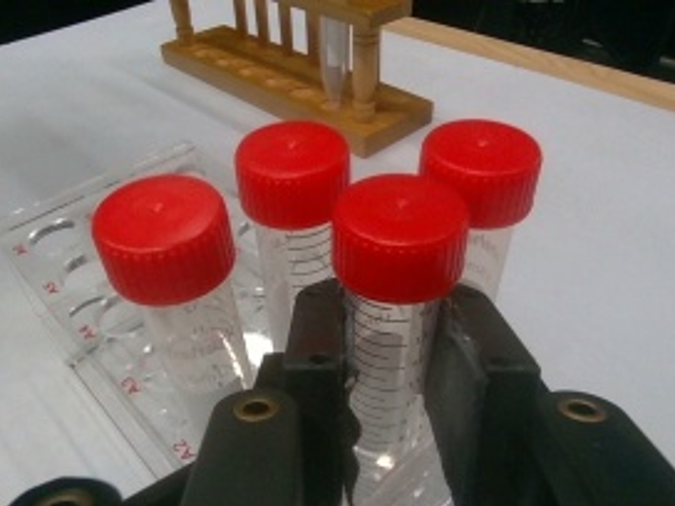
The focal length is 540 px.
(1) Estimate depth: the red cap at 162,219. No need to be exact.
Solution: about 3 inches
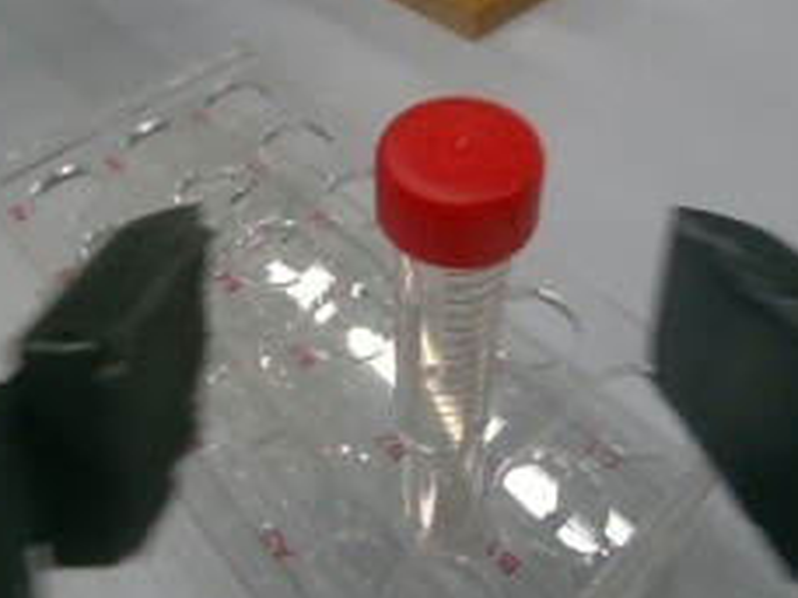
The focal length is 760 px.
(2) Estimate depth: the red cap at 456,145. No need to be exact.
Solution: about 4 inches
